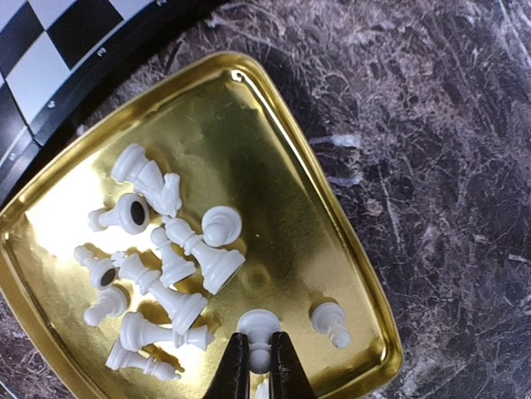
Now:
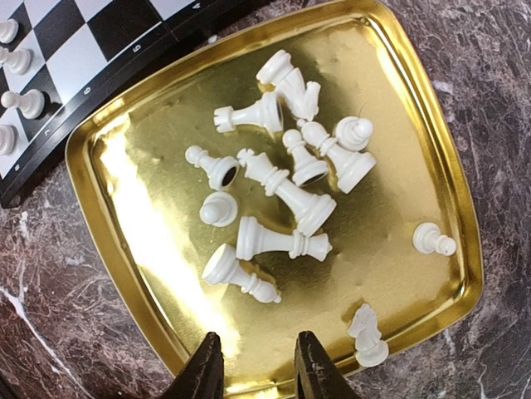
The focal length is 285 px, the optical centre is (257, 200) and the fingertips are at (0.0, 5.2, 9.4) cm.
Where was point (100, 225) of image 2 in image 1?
[25, 309]
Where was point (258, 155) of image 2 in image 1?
[129, 257]
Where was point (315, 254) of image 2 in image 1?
[197, 345]
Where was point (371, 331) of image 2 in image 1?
out of view
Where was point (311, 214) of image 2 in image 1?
[179, 315]
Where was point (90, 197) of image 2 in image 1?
[11, 286]
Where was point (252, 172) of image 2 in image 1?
[124, 274]
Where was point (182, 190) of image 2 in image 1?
[80, 284]
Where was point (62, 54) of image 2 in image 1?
out of view
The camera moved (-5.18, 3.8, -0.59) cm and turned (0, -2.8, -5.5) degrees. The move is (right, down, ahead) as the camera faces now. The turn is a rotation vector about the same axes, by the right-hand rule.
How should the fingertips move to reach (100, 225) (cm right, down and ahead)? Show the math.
In image 1: (25, 309)
Lens distortion: too large to triangulate
Depth by eye ≈ 12.9 cm
Right of the camera ≈ -8.0 cm
Down from the camera ≈ 1.3 cm
From the fingertips = (right, down, depth) - fingertips = (-8.0, 1.3, 12.9) - (0.0, 5.2, 9.4) = (-8.0, -3.9, 3.5) cm
Between the fingers? no
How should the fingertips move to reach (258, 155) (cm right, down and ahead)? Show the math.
In image 1: (129, 257)
Lens distortion: too large to triangulate
Depth by eye ≈ 11.9 cm
Right of the camera = (x - centre x) × depth / focal length = (258 - 257) × 11.9 / 285 = 0.0 cm
Down from the camera = (y - centre y) × depth / focal length = (155 - 200) × 11.9 / 285 = -1.9 cm
From the fingertips = (right, down, depth) - fingertips = (0.0, -1.9, 11.9) - (0.0, 5.2, 9.4) = (0.0, -7.1, 2.5) cm
Between the fingers? no
